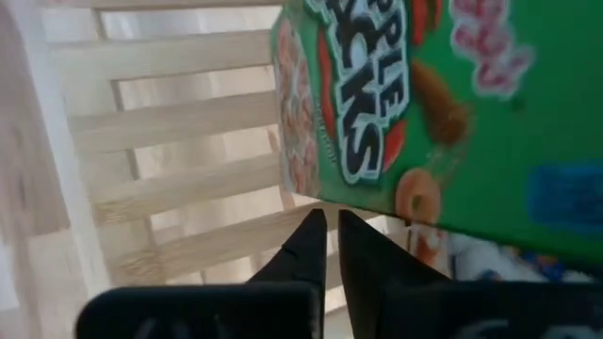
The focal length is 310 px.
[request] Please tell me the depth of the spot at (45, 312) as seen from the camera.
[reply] Approximately 24.3 centimeters.
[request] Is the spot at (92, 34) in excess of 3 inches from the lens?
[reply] Yes.
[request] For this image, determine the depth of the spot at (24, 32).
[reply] Approximately 24.1 centimeters.
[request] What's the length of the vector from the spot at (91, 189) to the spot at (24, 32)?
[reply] Approximately 22.4 centimeters.
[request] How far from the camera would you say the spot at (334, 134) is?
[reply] Approximately 9.6 centimeters.
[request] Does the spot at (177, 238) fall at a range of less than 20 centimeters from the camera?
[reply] Yes.
